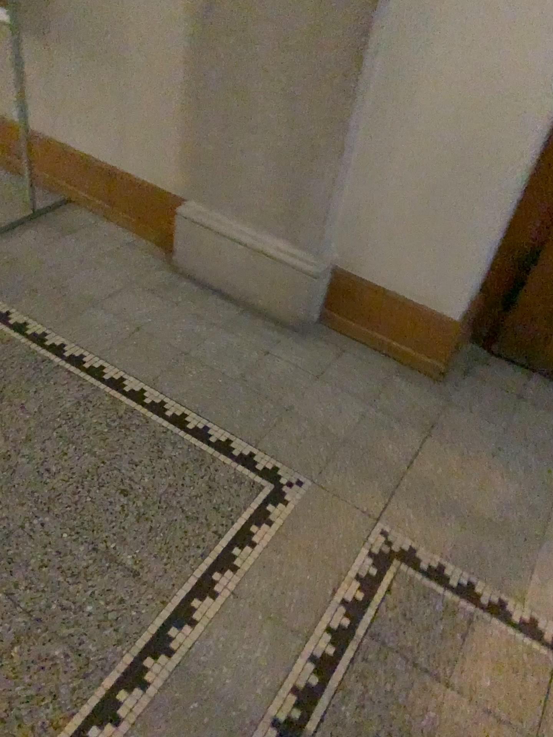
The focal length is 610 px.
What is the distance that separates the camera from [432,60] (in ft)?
5.55

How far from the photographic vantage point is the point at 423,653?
1.37m

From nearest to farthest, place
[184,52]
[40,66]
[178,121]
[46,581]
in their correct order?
[46,581], [184,52], [178,121], [40,66]

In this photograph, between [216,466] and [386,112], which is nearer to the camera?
[216,466]

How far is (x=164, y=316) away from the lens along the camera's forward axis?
218cm

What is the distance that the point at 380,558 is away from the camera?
155 cm

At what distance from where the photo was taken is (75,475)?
1591 millimetres

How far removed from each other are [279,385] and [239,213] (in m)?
0.63

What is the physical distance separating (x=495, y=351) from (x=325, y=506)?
1.04 metres

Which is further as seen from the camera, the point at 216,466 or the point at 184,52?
the point at 184,52

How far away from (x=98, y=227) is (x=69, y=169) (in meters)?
0.28

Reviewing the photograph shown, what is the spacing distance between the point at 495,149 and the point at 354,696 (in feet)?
4.75

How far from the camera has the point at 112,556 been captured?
1.44 meters

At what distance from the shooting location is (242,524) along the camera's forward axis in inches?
61.4

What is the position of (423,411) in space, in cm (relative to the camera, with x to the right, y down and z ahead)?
(49, 17, 202)

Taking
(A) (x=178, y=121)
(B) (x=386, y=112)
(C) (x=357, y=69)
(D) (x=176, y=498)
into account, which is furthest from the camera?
(A) (x=178, y=121)

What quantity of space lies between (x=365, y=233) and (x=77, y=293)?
3.43ft

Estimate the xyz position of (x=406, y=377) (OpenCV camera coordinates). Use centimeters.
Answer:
(46, 6, 215)

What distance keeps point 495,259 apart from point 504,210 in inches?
7.9

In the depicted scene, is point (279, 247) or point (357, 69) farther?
point (279, 247)

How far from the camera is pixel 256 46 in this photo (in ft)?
5.95

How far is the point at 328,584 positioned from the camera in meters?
1.47

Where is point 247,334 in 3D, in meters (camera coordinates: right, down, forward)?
(-0.10, -0.10, 2.18)
